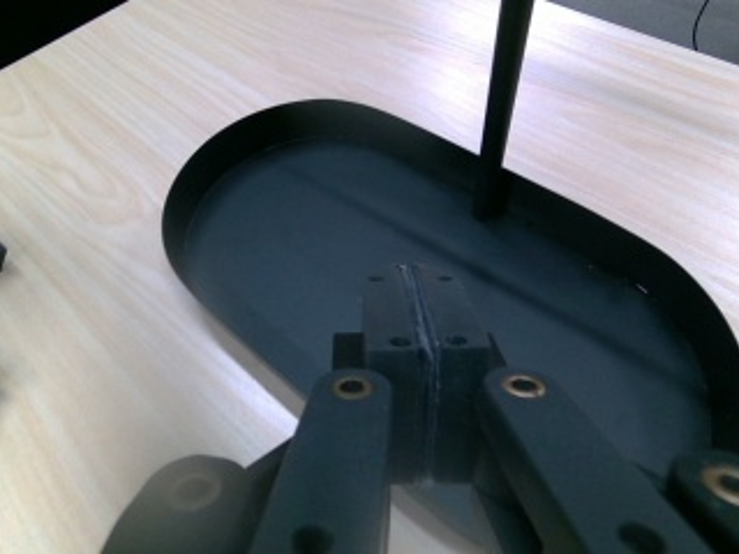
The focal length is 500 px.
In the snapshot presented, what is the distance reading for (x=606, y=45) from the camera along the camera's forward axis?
1.200 feet

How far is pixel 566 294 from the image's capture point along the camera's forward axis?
253 millimetres

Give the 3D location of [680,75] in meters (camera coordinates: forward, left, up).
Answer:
(0.342, -0.211, 0.137)

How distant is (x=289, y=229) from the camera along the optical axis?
0.292 m

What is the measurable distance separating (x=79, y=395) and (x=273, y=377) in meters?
0.100

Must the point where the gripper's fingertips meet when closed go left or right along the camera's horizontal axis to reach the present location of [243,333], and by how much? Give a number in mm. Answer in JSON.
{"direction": "left", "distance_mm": 72}

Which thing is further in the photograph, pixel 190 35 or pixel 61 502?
pixel 190 35

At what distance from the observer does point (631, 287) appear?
0.252m

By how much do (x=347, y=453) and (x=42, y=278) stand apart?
30.2 cm

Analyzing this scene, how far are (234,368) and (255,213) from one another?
99 millimetres

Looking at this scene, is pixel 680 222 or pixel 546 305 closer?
pixel 546 305

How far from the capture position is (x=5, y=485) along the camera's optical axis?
0.742 feet

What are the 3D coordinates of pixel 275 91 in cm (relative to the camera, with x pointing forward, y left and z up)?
(37.0, 6.9, 13.8)

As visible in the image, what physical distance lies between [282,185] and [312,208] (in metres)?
0.029

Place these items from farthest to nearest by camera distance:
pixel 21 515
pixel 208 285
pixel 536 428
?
1. pixel 208 285
2. pixel 21 515
3. pixel 536 428

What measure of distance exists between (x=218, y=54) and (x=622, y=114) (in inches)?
12.05

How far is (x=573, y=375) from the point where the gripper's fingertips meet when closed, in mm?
152

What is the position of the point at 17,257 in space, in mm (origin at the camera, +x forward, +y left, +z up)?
(302, 216, 12)

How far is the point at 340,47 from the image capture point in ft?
1.292

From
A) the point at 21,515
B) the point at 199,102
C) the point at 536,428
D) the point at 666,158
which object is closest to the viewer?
the point at 536,428

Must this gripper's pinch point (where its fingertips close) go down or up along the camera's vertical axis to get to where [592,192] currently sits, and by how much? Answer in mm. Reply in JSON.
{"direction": "up", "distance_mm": 56}

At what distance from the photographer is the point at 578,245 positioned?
0.263 meters

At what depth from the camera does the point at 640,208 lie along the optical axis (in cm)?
28.5

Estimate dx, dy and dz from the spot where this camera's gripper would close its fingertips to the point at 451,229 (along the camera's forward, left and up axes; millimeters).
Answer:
(169, -39, 33)

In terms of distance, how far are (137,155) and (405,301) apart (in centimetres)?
31.0

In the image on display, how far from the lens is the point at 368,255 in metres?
0.278

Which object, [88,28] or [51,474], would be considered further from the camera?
[88,28]
